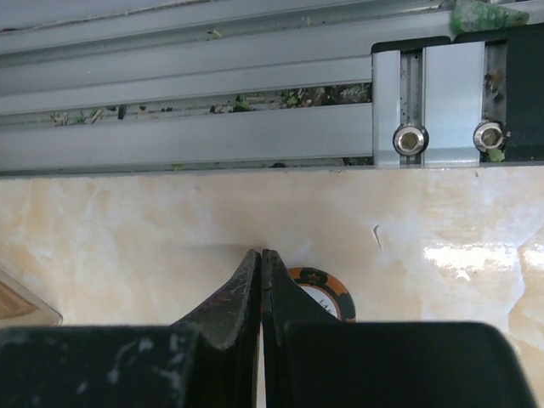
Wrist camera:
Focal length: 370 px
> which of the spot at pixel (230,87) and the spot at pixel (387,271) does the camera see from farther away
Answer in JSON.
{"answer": "spot at pixel (230,87)"}
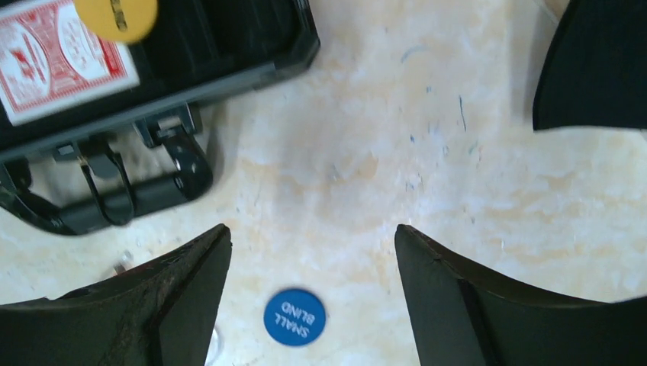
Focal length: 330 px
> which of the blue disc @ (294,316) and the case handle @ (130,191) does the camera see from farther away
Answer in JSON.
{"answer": "blue disc"}
